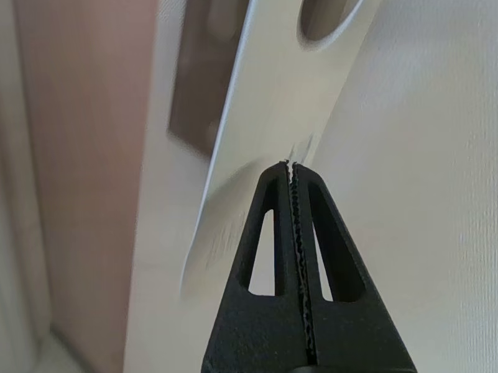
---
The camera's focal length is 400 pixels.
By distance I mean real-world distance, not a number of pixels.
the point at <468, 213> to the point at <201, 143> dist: 14.3 cm.
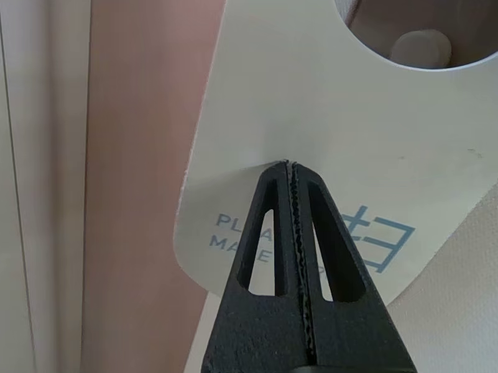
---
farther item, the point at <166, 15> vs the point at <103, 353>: The point at <103, 353>.
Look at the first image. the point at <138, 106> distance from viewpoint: 42.0 cm.
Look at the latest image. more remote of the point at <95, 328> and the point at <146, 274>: The point at <95, 328>.
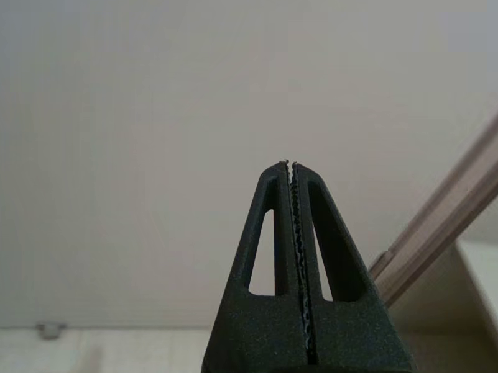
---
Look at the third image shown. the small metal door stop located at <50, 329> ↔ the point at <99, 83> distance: 57.0 cm.
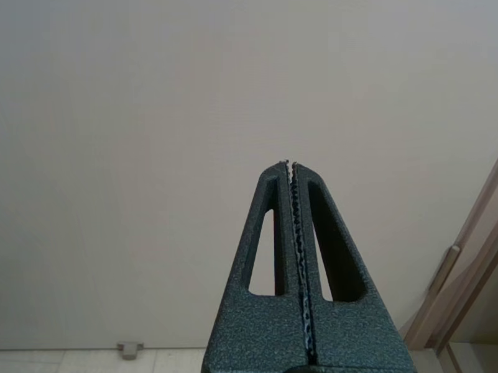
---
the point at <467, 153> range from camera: 58.1 cm.
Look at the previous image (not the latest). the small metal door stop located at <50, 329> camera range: 77.2 cm.
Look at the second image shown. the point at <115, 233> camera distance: 57.4 cm.
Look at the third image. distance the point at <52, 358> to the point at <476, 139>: 82.2 cm.
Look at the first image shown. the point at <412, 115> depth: 16.2 cm.
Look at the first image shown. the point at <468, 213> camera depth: 16.4 cm.
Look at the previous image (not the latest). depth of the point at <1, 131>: 45.9 cm.
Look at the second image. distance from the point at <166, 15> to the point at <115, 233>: 32.7 cm.
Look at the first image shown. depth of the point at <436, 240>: 17.8 cm.
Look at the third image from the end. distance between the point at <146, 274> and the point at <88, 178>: 16.9 cm.
